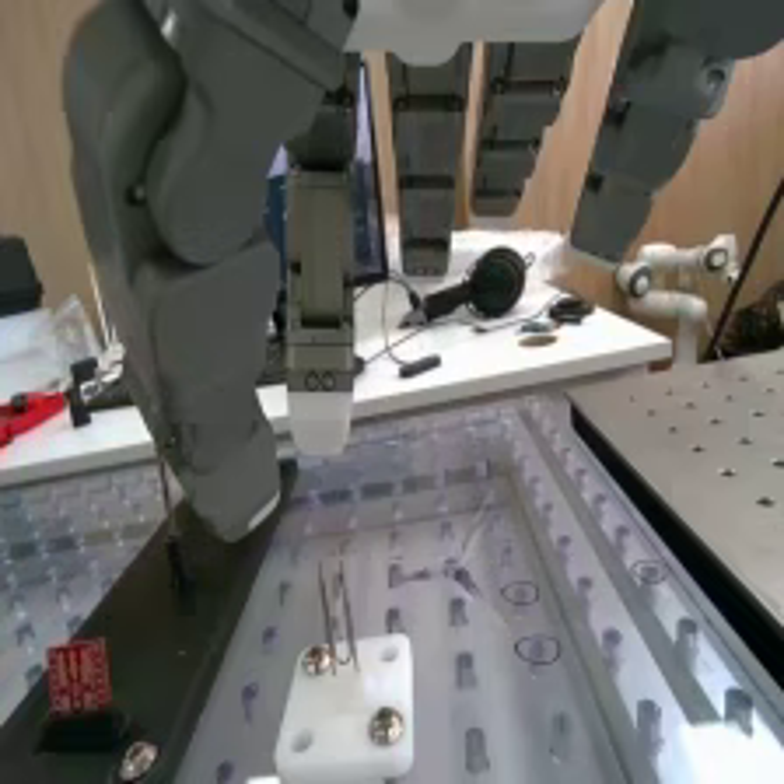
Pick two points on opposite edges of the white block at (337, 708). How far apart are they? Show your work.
True size ≈ 3.9 cm
Edges: (285, 708), (411, 708)
Apparent size = 411 − 285 = 126 px
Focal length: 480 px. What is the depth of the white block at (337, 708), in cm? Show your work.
Depth = focal length × true size / apparent size = 480 × 3.9 / 126 = 14.9 cm
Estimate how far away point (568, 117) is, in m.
2.272
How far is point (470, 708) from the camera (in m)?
0.146
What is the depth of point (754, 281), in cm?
254.6
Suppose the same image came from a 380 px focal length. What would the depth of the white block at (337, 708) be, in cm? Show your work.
Depth = focal length × true size / apparent size = 380 × 3.9 / 126 = 11.8 cm
